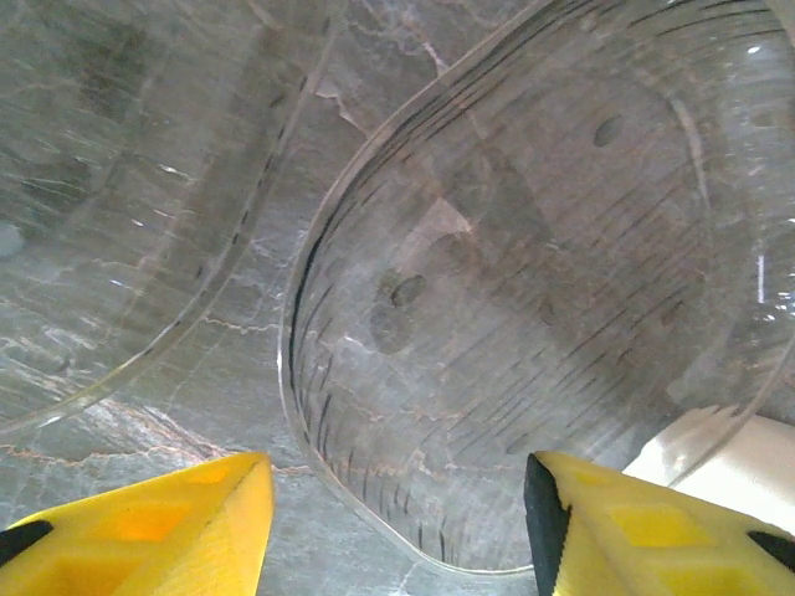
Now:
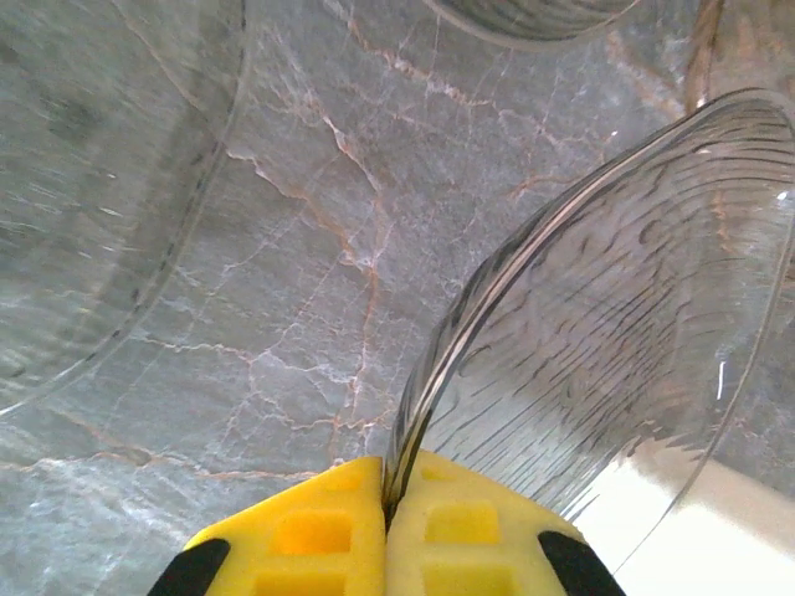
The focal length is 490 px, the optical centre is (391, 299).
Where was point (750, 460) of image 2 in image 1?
out of view
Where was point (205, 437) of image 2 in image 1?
[273, 429]
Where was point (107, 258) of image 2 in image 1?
[162, 225]
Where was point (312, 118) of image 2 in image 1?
[410, 44]
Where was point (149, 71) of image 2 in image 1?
out of view
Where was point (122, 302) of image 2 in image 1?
[183, 282]
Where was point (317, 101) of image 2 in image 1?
[417, 21]
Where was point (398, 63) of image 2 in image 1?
out of view
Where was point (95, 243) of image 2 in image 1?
[147, 205]
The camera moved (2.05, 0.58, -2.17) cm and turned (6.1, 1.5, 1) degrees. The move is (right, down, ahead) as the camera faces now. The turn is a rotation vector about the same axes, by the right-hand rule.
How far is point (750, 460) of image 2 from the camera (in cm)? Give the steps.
Match in image 1: out of view, so can't triangulate
Depth by eye ≈ 25.8 cm
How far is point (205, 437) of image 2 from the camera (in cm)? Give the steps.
Match in image 1: (273, 429)
Lens distortion: small
With the camera's turn undone = (273, 429) rotated by (-6.1, -1.5, -1) degrees = (258, 490)
Shift in x = 258 - 205 = 53 px
Pixels from centre = 258 - 391 = -133 px
Depth = (focal length × move right - pixels from centre × move ahead) / shift = (490 × 2.05 - (-133) × (-2.17)) / 53 = (1004.5 - 288.61) / 53 = 715.89 / 53 = 13.5 cm
